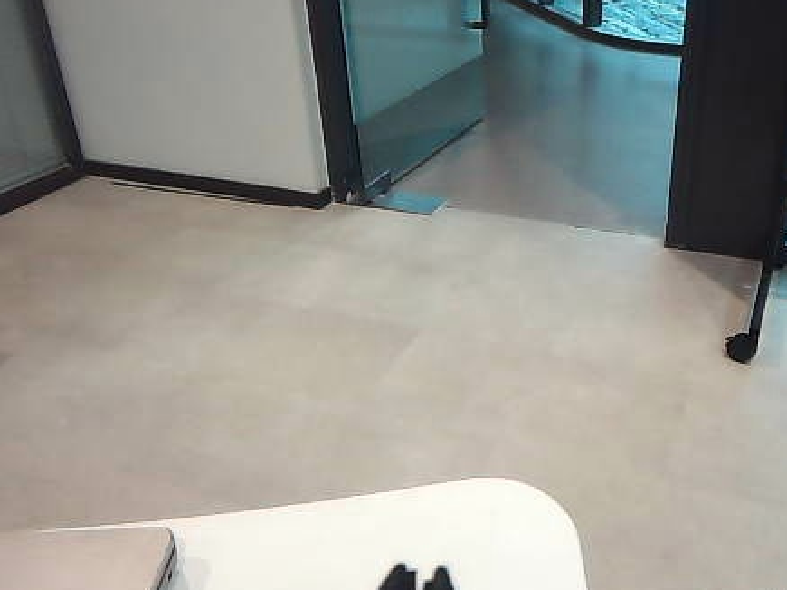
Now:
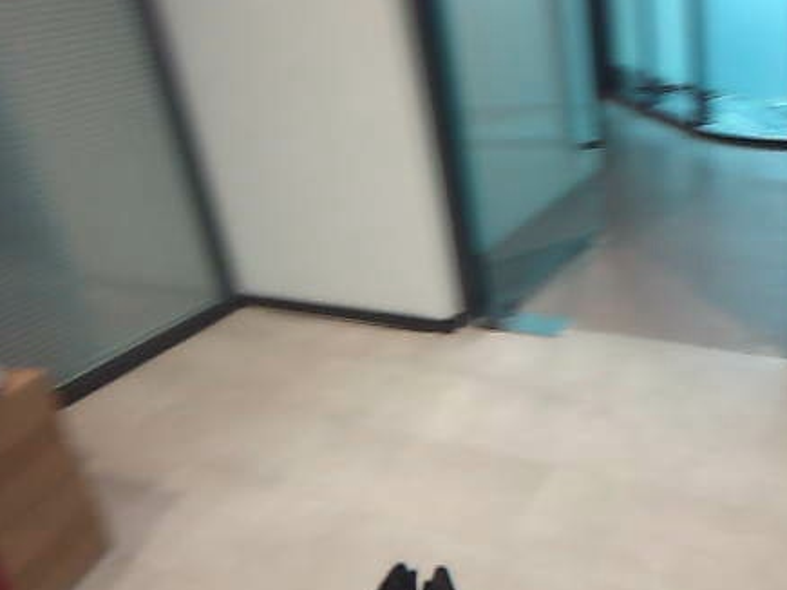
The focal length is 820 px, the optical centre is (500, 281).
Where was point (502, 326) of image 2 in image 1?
[374, 202]
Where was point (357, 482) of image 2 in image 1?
[209, 344]
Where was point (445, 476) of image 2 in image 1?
[306, 339]
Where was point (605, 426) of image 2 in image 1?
[473, 294]
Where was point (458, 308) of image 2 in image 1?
[329, 182]
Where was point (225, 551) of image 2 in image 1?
[58, 408]
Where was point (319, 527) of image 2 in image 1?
[165, 385]
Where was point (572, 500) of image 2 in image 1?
[436, 360]
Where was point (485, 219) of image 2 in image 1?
[358, 88]
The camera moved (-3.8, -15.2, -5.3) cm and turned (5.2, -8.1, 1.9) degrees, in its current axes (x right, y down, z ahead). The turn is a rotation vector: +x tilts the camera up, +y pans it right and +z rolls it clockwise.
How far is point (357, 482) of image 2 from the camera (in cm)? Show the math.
In image 1: (209, 344)
Lens distortion: small
With the camera's turn undone = (209, 344) rotated by (-5.2, 8.1, -1.9) degrees = (335, 423)
Shift in y = 423 − 482 = -59 px
Pixels from centre = 423 − 281 = 142 px
Depth = (focal length × move down − pixels from centre × move ahead) / shift = (820 × (-15.2) − 142 × (-5.3)) / (-59) = (-12464 − (-752.6)) / (-59) = -11711.4 / (-59) = 198.5 cm
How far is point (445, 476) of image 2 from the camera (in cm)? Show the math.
In image 1: (306, 339)
Lens distortion: small
With the camera's turn undone = (306, 339) rotated by (-5.2, 8.1, -1.9) degrees = (427, 417)
Shift in y = 417 − 476 = -59 px
Pixels from centre = 417 − 281 = 136 px
Depth = (focal length × move down − pixels from centre × move ahead) / shift = (820 × (-15.2) − 136 × (-5.3)) / (-59) = (-12464 − (-720.8)) / (-59) = -11743.2 / (-59) = 199.0 cm
